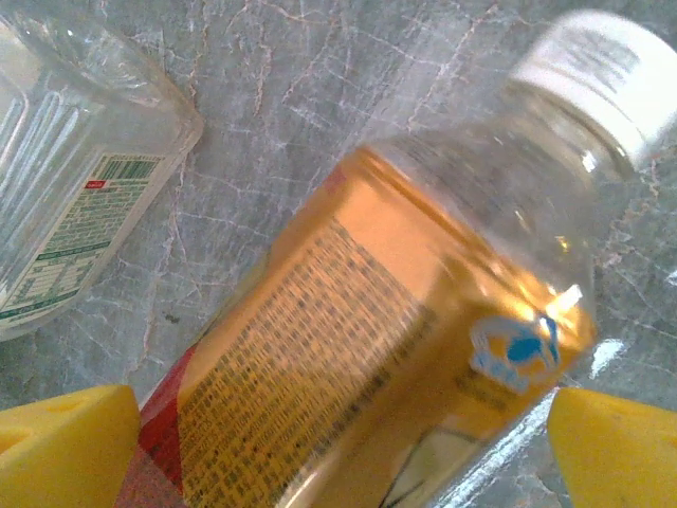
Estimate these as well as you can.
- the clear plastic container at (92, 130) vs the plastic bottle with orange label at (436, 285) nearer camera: the plastic bottle with orange label
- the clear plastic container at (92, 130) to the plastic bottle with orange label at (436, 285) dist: 9.5 centimetres
